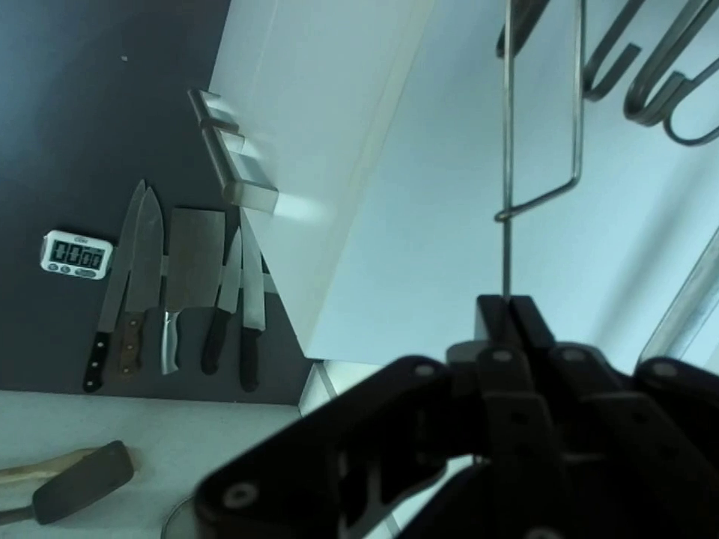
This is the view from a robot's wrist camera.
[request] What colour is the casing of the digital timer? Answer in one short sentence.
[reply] The timer's casing is white.
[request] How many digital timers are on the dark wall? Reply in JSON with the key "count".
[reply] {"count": 1}
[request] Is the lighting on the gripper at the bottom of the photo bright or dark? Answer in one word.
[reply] Dark
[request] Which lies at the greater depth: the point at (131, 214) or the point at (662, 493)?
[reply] The point at (131, 214)
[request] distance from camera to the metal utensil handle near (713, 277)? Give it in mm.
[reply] 260 millimetres
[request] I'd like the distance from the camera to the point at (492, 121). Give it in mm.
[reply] 252 millimetres
